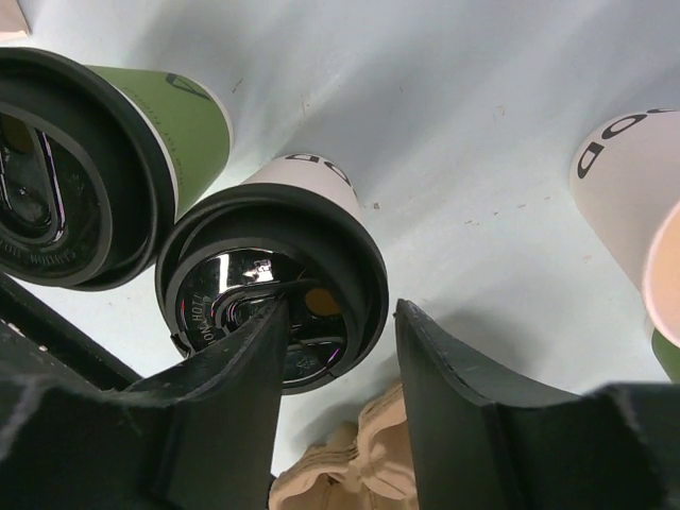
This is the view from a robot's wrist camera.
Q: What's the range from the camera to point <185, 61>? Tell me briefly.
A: The camera is 22.7 centimeters from point <185, 61>.
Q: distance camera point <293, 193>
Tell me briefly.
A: Somewhere near 14.3 centimeters.
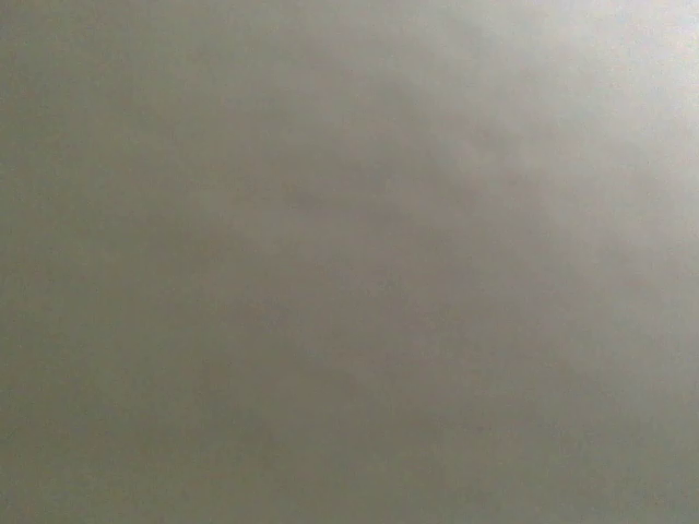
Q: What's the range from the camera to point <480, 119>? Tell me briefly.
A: The camera is 2.4 centimeters from point <480, 119>.
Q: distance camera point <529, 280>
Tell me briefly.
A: Somewhere near 2.3 centimeters.
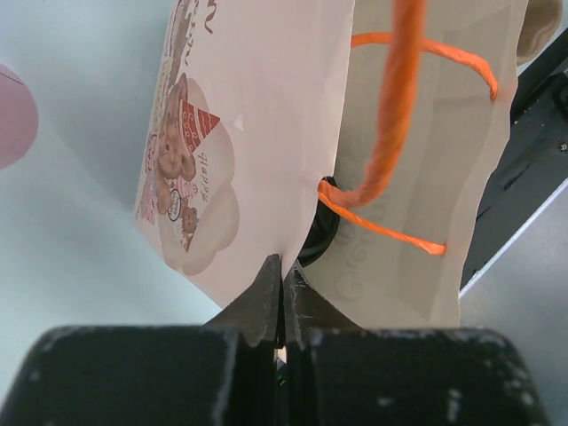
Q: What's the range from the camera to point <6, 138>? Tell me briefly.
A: The camera is 29.0 centimeters from point <6, 138>.
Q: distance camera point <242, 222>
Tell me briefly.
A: Somewhere near 16.0 centimeters.
